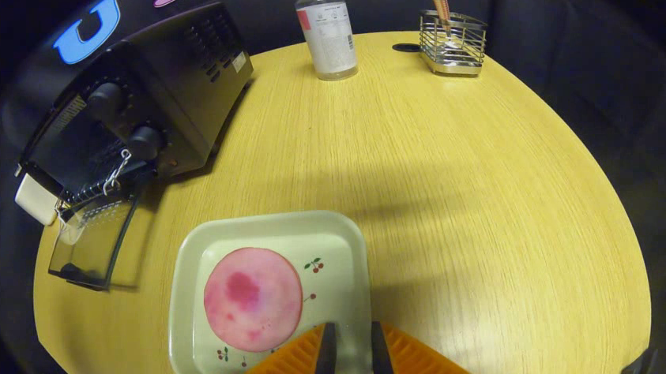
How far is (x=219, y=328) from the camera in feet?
0.507

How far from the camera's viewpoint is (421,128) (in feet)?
0.799

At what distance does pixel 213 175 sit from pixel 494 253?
280 millimetres

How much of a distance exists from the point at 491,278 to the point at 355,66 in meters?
0.341

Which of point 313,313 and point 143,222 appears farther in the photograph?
point 143,222

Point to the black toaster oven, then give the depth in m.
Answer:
(168,90), 0.186 m

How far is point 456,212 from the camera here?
0.178 meters

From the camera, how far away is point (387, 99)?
0.939 ft

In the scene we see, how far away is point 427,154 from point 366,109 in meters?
0.102

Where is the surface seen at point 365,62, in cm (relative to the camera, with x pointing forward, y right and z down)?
(37.1, 4.7, -23.3)

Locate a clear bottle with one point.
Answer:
(328, 28)

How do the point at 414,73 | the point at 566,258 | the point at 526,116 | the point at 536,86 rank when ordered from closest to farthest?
the point at 566,258
the point at 526,116
the point at 414,73
the point at 536,86

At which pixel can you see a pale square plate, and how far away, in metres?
(278, 235), 0.196 metres

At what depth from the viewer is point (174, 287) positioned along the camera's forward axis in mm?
172

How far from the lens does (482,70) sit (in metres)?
0.313

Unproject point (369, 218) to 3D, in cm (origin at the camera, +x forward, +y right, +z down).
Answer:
(19.0, 2.7, 2.7)

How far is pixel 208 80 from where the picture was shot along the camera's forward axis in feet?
0.819

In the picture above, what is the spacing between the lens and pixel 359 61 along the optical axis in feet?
1.245

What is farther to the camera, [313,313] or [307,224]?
[307,224]

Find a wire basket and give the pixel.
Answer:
[453,43]

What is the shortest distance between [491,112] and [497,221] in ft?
0.529
